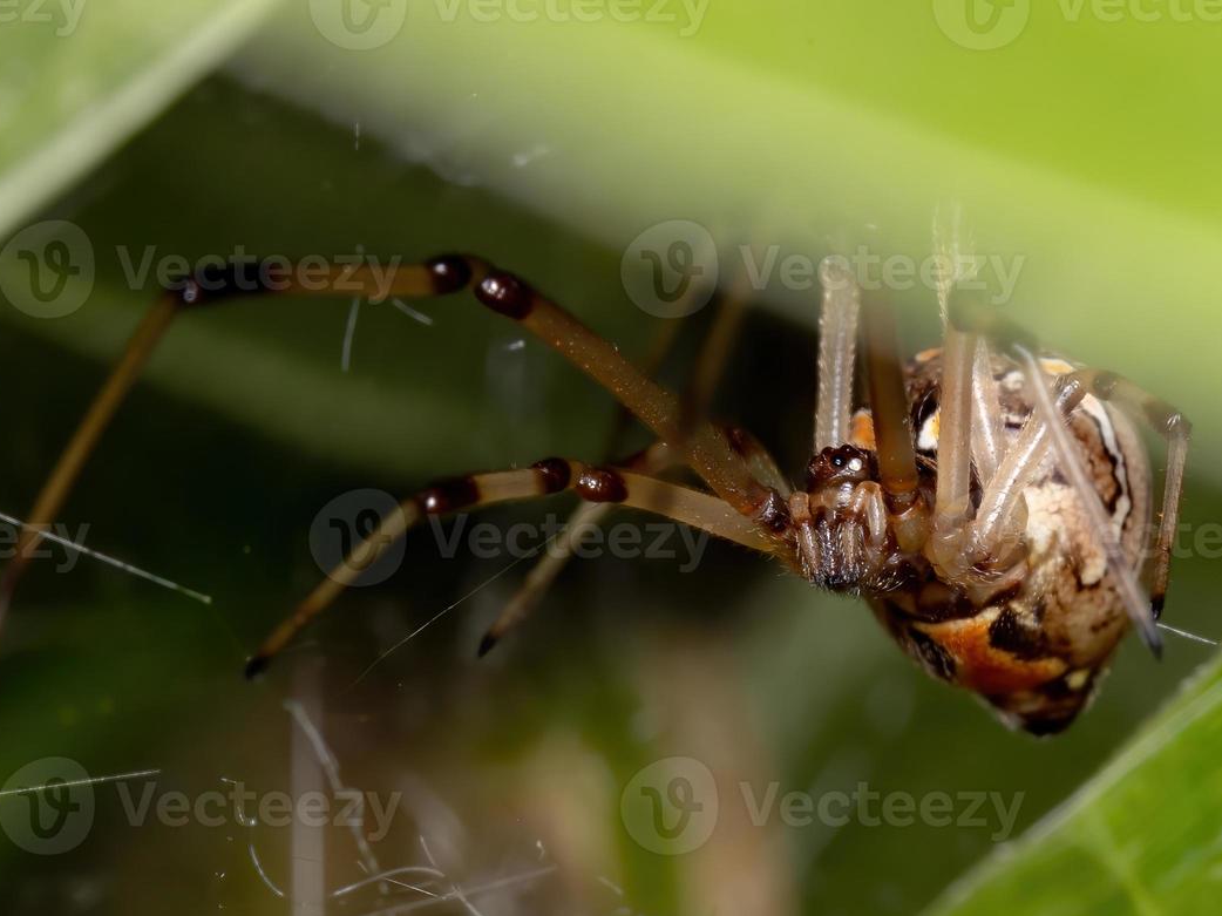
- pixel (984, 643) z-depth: 44 millimeters
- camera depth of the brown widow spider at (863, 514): 44 millimeters
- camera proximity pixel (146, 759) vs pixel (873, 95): Pixel (873, 95)
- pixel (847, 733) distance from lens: 58 millimeters
